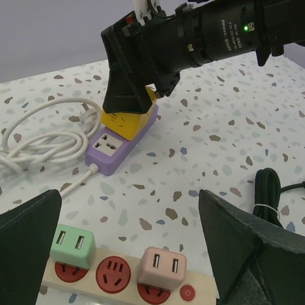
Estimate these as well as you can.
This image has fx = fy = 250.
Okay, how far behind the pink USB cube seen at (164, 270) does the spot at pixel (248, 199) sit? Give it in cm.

15.7

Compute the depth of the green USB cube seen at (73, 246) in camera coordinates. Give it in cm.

21.9

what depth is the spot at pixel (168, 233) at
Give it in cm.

32.6

